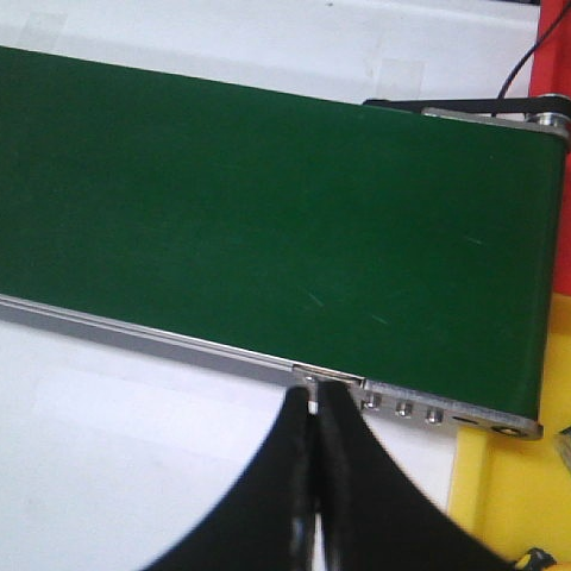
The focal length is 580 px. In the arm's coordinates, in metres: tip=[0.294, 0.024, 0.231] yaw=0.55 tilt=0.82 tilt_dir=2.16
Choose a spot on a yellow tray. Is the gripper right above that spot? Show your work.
Yellow tray: pixel (514, 496)
Going straight down, the gripper lands at: (342, 501)
Error right in the image: about 0.088 m
Error up in the image: about 0.007 m
Image right, in the arm's axes = (cos(yaw), sin(yaw)) = (cos(0.55), sin(0.55)) = (0.853, 0.523)
Image up, in the arm's axes = (-sin(yaw), cos(yaw)) = (-0.523, 0.853)
Move = error right * image right + error up * image up = 0.088 * (0.853, 0.523) + 0.007 * (-0.523, 0.853) = (0.071, 0.052) m
Target = tip + move = (0.294, 0.024) + (0.071, 0.052) = (0.365, 0.076) m
Distance to move = sqrt(0.071^2 + 0.052^2) = 0.088 m
Lined up (within 0.02 m)? 0.088 >= 0.02, so no
